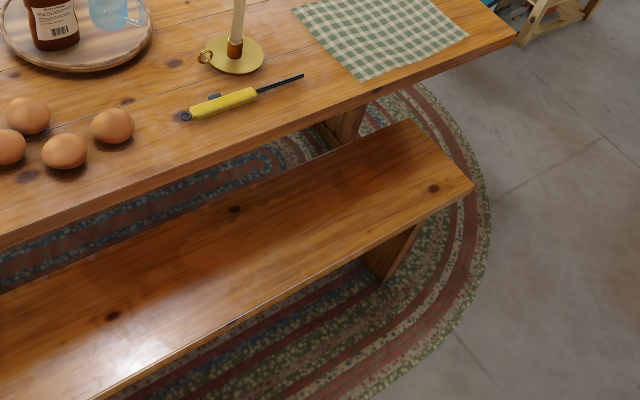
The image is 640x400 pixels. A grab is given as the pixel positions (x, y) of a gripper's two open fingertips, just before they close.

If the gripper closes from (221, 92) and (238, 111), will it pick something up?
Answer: Yes

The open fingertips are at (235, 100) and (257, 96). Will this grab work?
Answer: No

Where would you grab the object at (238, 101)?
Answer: [[236, 89], [242, 112]]

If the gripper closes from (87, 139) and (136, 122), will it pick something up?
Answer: Yes

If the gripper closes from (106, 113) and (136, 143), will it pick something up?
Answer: Yes

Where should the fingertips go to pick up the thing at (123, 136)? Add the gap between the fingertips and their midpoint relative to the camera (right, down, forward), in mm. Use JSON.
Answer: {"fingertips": [[85, 133], [140, 129]], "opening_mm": 90, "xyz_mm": [-356, -118, 1015]}

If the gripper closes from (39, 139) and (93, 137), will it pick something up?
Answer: No

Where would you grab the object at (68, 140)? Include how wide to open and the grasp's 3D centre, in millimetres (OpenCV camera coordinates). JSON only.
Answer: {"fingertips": [[36, 163], [94, 153]], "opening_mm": 90, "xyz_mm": [-416, -69, 964]}

